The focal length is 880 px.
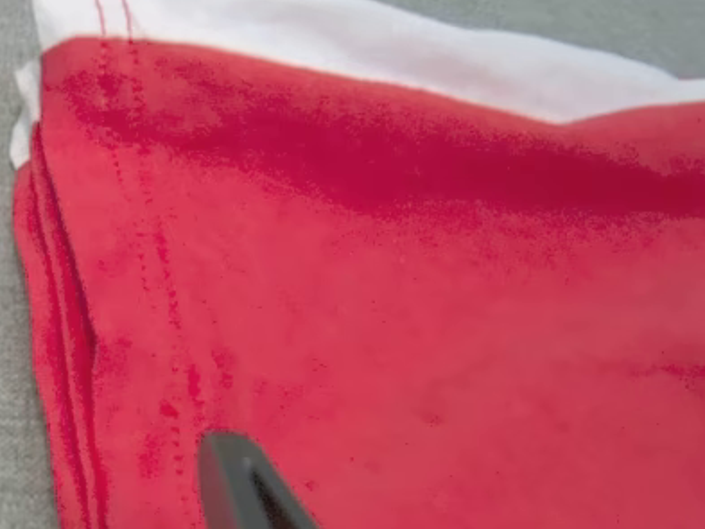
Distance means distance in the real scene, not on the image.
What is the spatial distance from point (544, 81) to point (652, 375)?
0.209ft

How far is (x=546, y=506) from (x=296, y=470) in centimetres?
3.5

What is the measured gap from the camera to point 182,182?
16.1 cm

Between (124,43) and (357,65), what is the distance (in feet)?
0.141

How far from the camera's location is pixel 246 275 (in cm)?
15.3

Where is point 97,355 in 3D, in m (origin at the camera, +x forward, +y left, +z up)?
(0.127, 0.036, -0.013)

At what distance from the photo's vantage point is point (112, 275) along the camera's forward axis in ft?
0.452

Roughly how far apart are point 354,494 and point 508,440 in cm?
2.6

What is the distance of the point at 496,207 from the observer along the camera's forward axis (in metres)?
0.178

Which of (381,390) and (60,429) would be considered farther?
(381,390)

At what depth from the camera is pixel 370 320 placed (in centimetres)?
15.5

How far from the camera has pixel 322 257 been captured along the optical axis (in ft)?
0.532

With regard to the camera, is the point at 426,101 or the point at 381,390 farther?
the point at 426,101

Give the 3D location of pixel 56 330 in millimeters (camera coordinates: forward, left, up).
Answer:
(134, 45, -10)

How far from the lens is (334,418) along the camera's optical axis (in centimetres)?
13.8

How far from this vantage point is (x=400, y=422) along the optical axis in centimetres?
14.0

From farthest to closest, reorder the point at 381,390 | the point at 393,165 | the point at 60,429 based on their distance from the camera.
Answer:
the point at 393,165, the point at 381,390, the point at 60,429

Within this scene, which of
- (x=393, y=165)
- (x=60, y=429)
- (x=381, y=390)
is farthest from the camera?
(x=393, y=165)

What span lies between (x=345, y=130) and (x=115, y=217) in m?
0.046

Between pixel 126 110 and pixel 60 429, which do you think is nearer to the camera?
pixel 60 429

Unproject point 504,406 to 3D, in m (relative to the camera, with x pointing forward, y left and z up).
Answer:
(0.145, -0.022, -0.022)

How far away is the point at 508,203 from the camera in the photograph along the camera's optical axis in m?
0.179

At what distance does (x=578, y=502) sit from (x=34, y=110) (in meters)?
0.113
